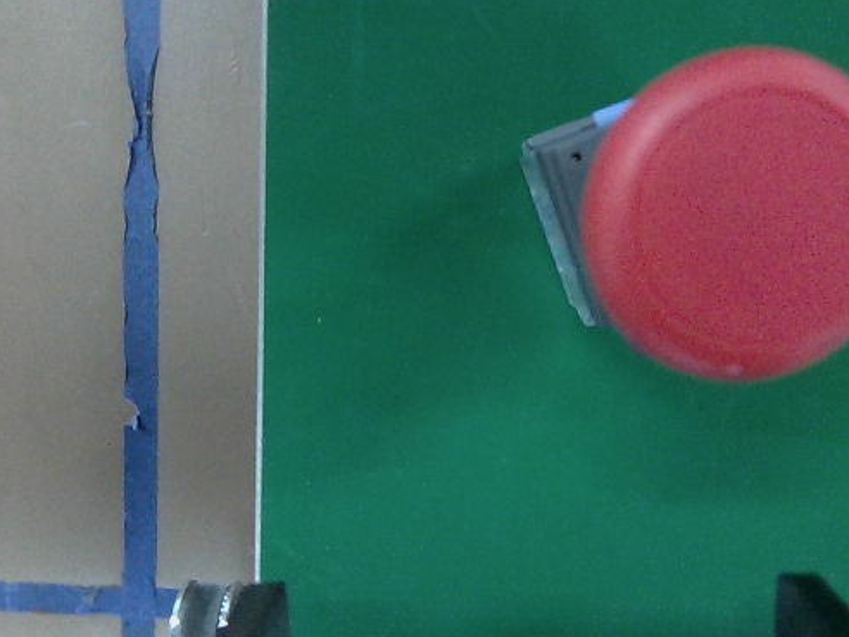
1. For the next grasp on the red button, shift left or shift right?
right
